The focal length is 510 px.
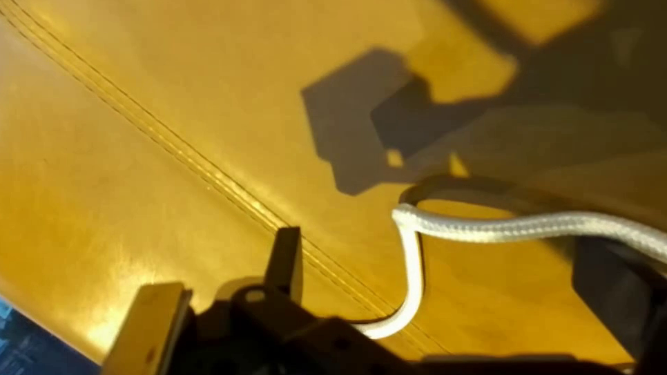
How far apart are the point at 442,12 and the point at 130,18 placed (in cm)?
11.6

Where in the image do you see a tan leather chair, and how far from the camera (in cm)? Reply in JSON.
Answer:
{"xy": [207, 61], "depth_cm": 18.2}

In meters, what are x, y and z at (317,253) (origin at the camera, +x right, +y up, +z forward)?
(-0.007, -0.029, 0.222)

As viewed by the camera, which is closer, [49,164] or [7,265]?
[49,164]

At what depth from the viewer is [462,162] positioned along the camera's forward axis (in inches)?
6.33

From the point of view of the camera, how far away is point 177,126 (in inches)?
8.32

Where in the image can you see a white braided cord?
[516, 227]

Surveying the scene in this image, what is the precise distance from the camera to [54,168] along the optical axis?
0.266 m

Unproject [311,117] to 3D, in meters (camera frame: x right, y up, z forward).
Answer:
(-0.008, 0.024, 0.177)

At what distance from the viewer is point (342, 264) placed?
8.63 inches

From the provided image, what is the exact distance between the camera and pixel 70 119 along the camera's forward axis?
0.239 m

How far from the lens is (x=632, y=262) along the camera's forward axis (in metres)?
0.132

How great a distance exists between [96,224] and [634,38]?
0.263m

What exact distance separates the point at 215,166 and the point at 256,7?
0.079 m

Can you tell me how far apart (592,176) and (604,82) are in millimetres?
30

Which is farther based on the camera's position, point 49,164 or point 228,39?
point 49,164

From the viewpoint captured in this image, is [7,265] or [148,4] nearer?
[148,4]

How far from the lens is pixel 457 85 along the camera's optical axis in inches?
5.72

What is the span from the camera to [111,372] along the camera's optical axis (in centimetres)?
9.0
